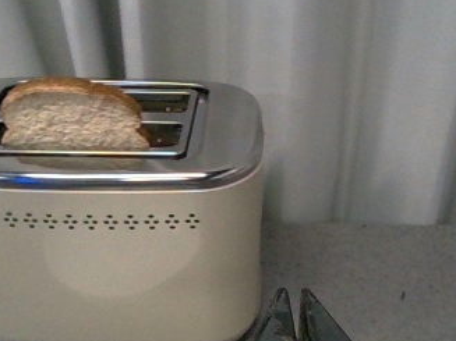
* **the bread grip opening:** 49 millimeters.
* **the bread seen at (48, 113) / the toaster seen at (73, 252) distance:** 97 millimeters.
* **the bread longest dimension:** 93 millimeters.
